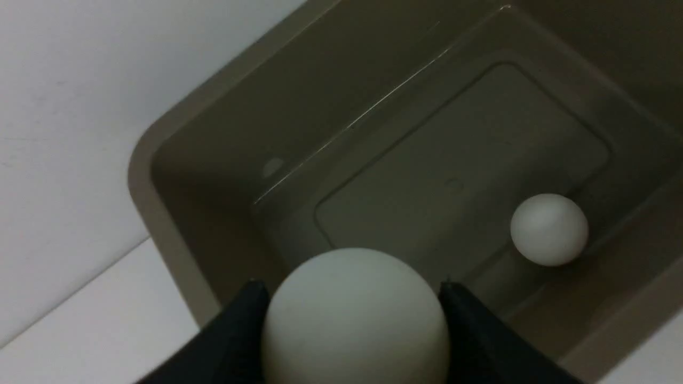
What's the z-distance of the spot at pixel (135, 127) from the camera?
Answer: ~29.0 cm
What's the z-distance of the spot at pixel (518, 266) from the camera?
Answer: ~29.9 cm
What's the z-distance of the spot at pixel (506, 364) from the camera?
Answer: ~8.0 cm
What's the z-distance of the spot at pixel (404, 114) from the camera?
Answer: ~35.0 cm
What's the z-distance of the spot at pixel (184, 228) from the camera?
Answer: ~24.4 cm
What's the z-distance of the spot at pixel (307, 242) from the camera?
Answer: ~33.2 cm
